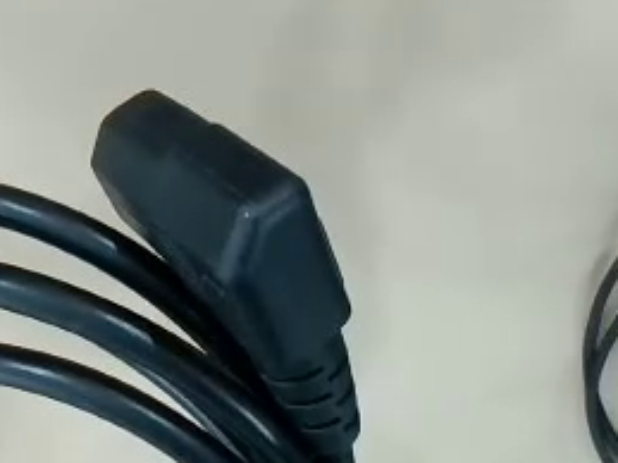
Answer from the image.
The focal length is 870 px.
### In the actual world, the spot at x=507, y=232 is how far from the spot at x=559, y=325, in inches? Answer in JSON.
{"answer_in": 1.6}

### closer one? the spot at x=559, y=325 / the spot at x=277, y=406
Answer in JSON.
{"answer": "spot at x=277, y=406"}

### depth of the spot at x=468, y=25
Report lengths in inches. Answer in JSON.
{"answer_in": 11.1}

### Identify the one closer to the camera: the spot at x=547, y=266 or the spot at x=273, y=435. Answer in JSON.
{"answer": "spot at x=273, y=435"}

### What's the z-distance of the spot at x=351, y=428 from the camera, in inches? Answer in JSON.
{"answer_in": 5.0}

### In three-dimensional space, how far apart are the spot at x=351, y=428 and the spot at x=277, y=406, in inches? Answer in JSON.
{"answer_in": 0.5}

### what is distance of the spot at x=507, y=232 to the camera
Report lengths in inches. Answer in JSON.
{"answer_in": 11.5}

